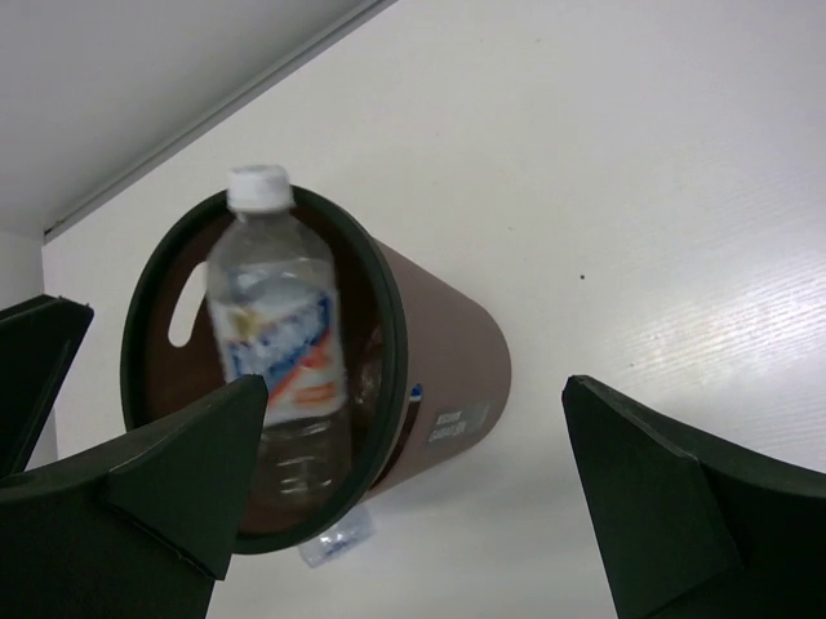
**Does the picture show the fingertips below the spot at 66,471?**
Nope

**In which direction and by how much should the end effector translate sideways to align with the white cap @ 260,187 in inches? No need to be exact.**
3 in to the left

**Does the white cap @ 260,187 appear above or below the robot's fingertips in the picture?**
Above

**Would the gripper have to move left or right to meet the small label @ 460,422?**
Right

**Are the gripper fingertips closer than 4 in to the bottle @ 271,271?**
Nope

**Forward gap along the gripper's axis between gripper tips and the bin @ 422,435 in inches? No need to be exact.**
2 in

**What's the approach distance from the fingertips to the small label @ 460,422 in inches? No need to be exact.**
4 in

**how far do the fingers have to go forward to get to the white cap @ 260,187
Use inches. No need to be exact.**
5 in

